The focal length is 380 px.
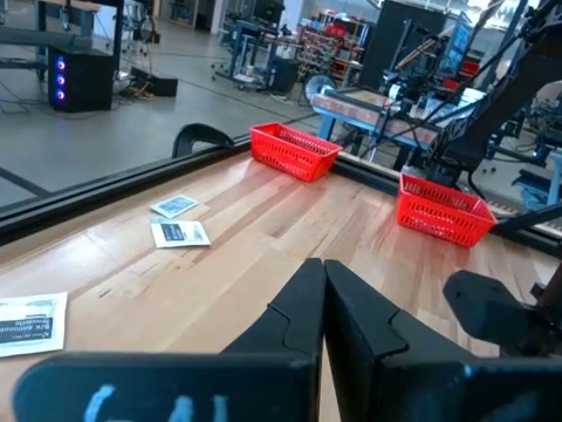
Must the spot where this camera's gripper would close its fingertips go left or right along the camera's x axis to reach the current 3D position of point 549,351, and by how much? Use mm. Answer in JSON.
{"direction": "right", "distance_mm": 175}

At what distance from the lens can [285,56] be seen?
153.21 inches

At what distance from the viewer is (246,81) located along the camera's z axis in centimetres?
404.4

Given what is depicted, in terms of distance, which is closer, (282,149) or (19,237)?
(19,237)

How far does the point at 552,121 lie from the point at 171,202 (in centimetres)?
314.3

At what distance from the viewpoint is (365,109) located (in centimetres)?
149.5

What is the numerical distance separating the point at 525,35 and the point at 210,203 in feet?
1.42

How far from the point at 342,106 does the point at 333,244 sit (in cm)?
116.2

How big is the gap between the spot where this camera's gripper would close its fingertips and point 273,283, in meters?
0.28

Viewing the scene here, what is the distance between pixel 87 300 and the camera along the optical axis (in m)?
0.30

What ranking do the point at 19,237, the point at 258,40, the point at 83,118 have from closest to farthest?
the point at 19,237
the point at 83,118
the point at 258,40

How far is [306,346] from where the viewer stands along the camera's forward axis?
5.9 cm

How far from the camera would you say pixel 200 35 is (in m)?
4.48

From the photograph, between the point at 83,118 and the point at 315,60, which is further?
the point at 315,60

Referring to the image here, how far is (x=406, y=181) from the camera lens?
68.1 centimetres

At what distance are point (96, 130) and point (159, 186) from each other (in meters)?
2.48

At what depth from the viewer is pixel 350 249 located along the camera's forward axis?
0.48 m

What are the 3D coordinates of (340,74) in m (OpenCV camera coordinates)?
(0.580, -1.334, 3.700)

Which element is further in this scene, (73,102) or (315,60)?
(315,60)

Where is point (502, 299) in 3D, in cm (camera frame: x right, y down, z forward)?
(15.5, 6.2, 25.7)

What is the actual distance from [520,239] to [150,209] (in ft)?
2.00

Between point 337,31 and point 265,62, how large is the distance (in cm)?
86.0

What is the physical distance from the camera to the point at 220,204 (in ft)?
1.66

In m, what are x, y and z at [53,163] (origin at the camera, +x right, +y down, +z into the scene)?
(-1.235, -0.257, 2.086)

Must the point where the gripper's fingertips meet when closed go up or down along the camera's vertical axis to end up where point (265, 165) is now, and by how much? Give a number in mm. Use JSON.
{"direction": "up", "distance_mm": 100}

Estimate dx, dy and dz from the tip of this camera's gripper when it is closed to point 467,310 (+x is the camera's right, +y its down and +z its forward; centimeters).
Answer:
(11.8, 5.0, 15.3)

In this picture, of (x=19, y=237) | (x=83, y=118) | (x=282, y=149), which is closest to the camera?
(x=19, y=237)
